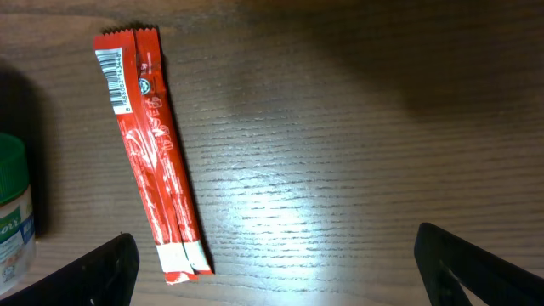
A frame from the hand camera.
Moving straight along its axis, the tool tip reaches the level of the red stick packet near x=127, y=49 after 7 centimetres.
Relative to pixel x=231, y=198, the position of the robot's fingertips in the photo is lower.
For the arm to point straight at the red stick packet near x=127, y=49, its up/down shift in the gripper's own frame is 6 centimetres up.
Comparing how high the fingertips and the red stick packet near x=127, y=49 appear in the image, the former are lower.
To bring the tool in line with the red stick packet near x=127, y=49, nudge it left.
